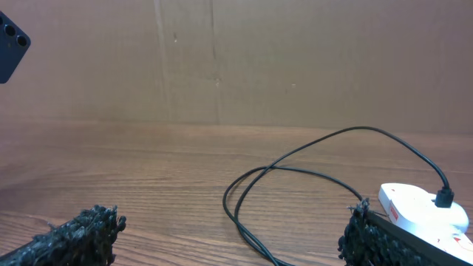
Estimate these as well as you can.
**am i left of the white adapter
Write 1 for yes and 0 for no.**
1

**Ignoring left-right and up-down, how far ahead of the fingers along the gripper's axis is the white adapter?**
Approximately 119 mm.

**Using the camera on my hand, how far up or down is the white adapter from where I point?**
Down: 123 mm.

